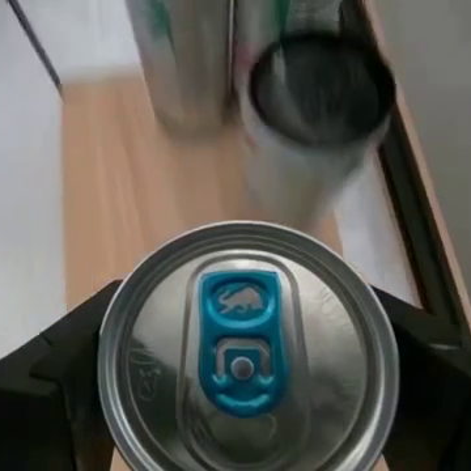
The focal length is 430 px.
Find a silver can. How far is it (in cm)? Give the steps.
Location: (317, 100)
Opposite edges: (250, 79), (360, 163)
Size in pixels = √((360 - 250)² + (163 - 79)²) = 138 px
Real size ≈ 5.4 cm
Depth = focal length · real size / size in pixels = 430 · 5.4 / 138 = 16.8 cm
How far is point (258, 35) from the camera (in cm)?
22.5
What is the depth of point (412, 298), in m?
0.329
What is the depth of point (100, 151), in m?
0.336
